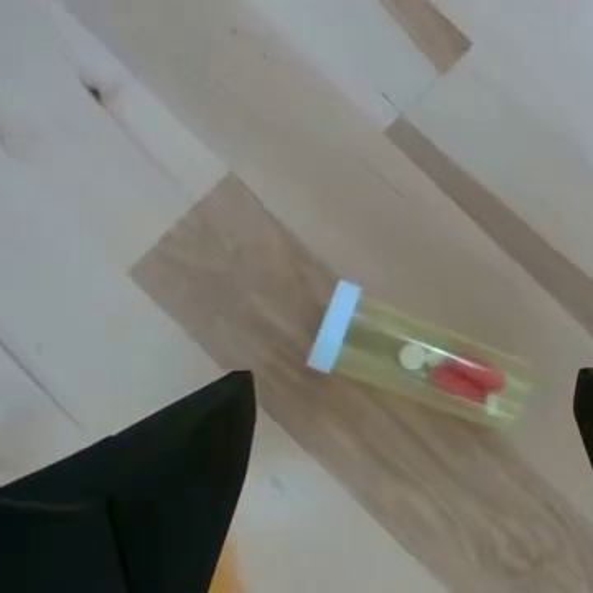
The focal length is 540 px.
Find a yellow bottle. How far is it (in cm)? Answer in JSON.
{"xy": [386, 348], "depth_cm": 17.0}
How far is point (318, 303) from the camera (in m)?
0.171
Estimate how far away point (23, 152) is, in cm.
17.1
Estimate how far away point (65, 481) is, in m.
0.063
